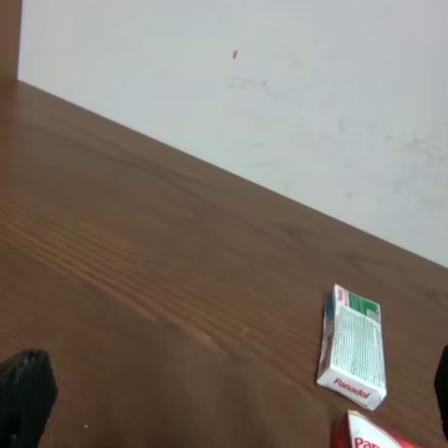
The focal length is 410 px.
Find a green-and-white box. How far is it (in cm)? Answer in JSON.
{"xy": [352, 359], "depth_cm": 32.4}
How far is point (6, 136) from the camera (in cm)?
51.5
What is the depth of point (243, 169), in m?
0.636
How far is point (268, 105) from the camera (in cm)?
58.4
